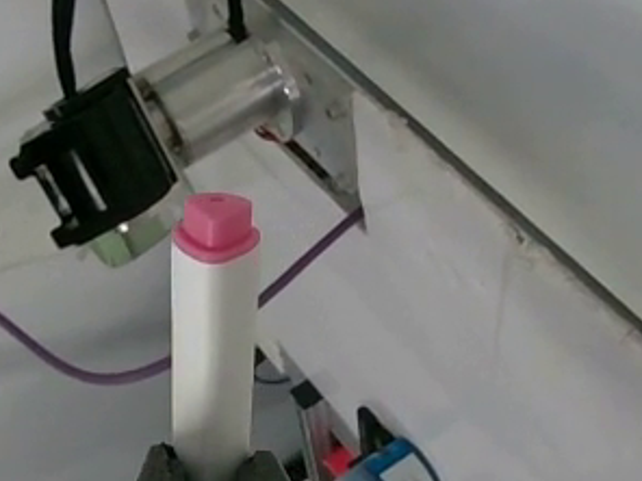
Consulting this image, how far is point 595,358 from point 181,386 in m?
0.308

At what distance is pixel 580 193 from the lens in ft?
1.163

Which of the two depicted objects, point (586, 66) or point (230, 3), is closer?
point (586, 66)

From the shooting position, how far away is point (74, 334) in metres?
1.167

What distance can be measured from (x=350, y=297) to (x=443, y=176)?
0.254 metres

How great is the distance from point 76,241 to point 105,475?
3.362ft

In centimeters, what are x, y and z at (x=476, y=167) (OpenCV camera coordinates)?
(7.1, -3.3, 41.4)

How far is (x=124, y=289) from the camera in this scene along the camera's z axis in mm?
1165

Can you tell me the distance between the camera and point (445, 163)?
1.418ft

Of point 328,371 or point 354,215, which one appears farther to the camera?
point 328,371

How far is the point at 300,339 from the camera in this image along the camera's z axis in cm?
88.6

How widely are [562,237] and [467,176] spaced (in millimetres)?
66

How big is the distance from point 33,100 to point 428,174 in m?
0.602

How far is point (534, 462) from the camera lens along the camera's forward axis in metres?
0.522

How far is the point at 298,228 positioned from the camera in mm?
693

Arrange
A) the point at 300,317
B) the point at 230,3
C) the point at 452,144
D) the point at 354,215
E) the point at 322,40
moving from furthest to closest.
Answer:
the point at 300,317 → the point at 354,215 → the point at 230,3 → the point at 322,40 → the point at 452,144

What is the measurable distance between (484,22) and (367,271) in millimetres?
278

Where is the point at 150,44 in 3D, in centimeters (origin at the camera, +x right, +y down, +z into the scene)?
(-15.3, -17.3, 77.0)

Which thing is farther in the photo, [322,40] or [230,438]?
[322,40]

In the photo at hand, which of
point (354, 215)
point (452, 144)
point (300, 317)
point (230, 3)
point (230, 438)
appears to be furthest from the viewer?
point (300, 317)

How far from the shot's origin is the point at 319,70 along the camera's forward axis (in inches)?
19.19

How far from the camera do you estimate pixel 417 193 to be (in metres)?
0.468

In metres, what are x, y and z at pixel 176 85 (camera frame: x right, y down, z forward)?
(-0.086, -0.091, 0.512)
